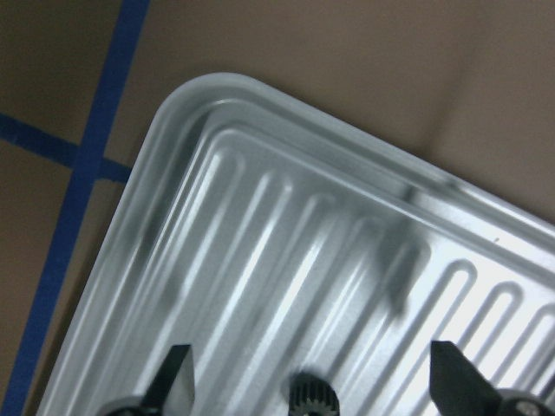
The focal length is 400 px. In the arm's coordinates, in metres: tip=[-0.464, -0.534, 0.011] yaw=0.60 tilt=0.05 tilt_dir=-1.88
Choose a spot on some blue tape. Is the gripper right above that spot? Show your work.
Blue tape: pixel (88, 164)
Where the gripper would land: (308, 343)
Offset right in the picture ≈ -0.088 m
Offset up in the picture ≈ 0.077 m
Picture right, in the arm's axes = (cos(yaw), sin(yaw)) = (cos(0.60), sin(0.60)) = (0.825, 0.565)
Picture up, in the arm's axes = (-sin(yaw), cos(yaw)) = (-0.565, 0.825)
Move = offset right × picture right + offset up × picture up = -0.088 × (0.825, 0.565) + 0.077 × (-0.565, 0.825) = (-0.116, 0.014) m
Goal = tip + move = (-0.464, -0.534) + (-0.116, 0.014) = (-0.580, -0.520) m
Length of the move = √((-0.116)² + 0.014²) = 0.117 m
Lined up (within 0.02 m)? 0.117 ≥ 0.02, so no
